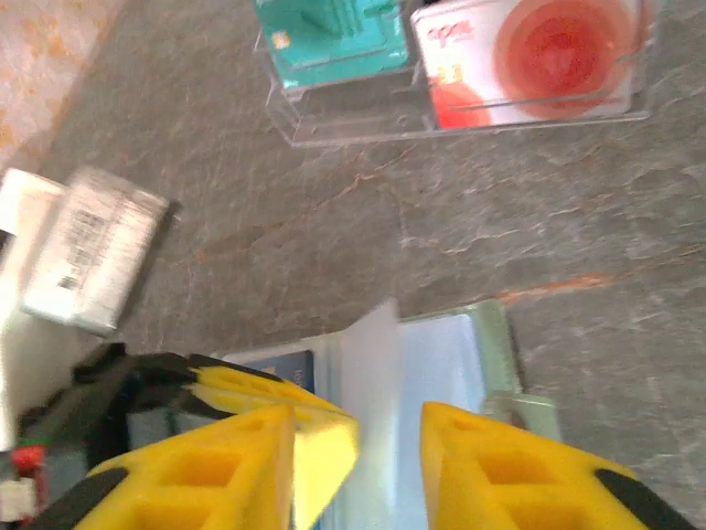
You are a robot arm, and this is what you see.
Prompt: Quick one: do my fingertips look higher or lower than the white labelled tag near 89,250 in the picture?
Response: Lower.

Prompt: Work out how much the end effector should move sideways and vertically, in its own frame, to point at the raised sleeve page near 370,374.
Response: Right 5 millimeters; down 58 millimeters.

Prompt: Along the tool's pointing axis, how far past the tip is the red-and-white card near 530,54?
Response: 135 millimeters.

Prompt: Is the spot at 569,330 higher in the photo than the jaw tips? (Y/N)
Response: Y.

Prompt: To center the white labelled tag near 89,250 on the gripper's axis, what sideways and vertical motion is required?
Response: Left 72 millimeters; up 25 millimeters.

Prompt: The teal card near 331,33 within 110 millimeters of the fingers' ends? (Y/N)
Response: N.

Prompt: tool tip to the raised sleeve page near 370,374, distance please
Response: 101 millimeters.

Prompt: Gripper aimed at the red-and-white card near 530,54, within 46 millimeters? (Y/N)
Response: N.

